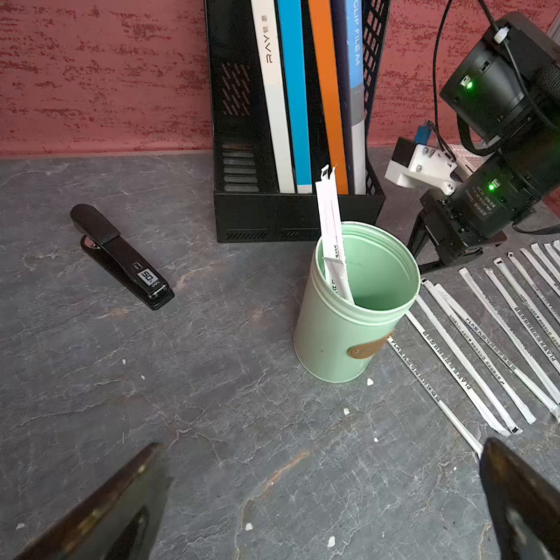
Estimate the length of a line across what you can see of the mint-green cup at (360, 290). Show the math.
Real size ≈ 17.7 cm
Endpoints: (339, 382), (376, 227)
Apparent size = √((376 - 339)² + (382 - 227)²) = 159 px
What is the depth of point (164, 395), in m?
0.344
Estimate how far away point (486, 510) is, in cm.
34.4
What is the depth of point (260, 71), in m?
0.327
